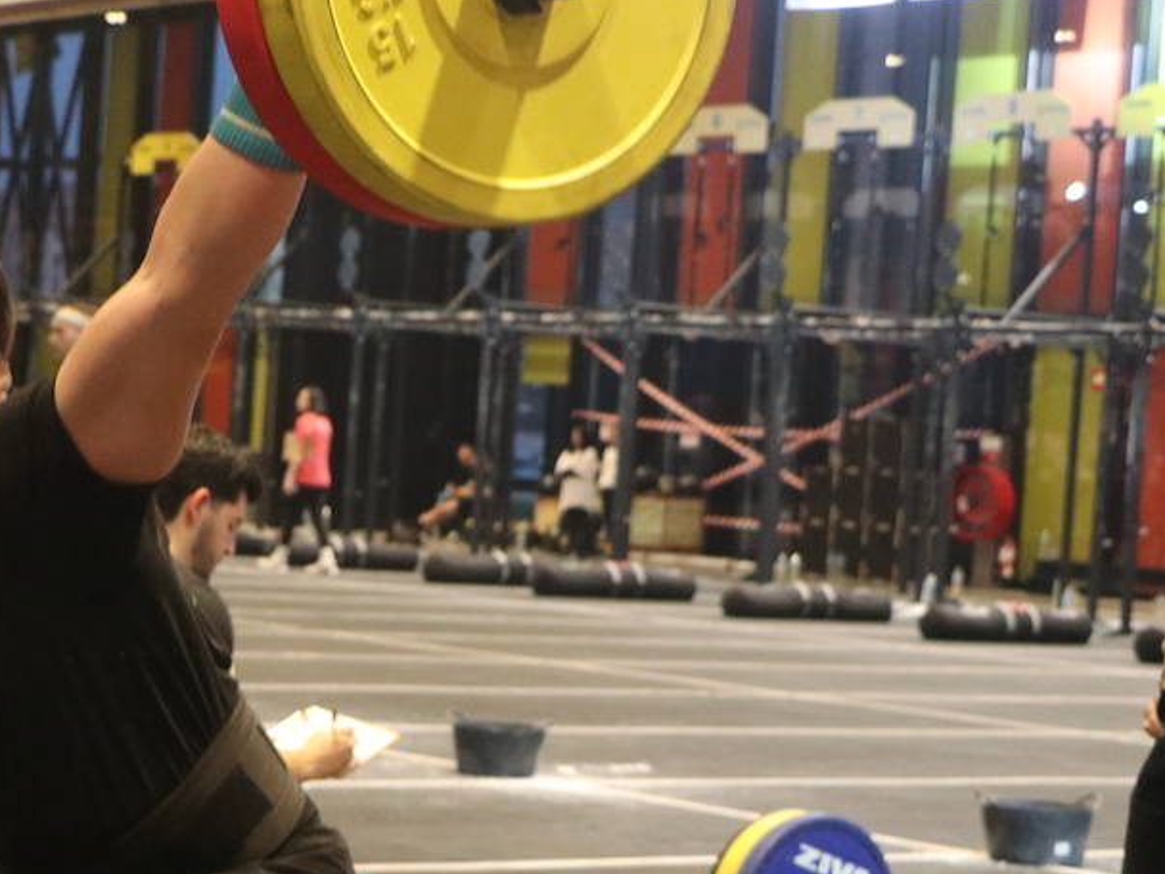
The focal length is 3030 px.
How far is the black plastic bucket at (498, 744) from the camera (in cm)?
938.3
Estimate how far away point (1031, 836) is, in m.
8.023
